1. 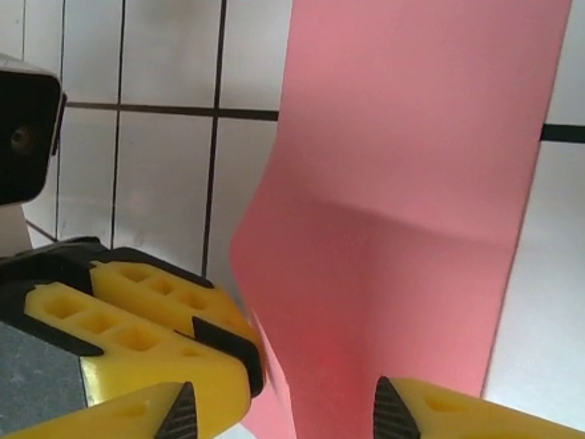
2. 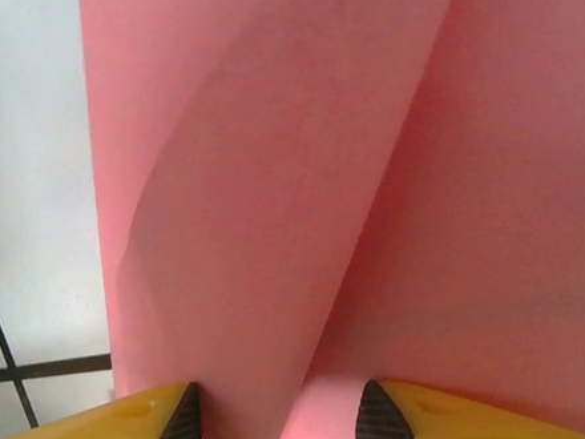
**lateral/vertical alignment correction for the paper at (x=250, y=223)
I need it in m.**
left 0.006, up 0.028

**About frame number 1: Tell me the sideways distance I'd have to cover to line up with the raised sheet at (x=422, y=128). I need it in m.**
right 0.039

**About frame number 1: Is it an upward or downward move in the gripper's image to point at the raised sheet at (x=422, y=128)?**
up

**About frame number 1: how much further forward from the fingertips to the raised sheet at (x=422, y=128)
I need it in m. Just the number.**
0.074

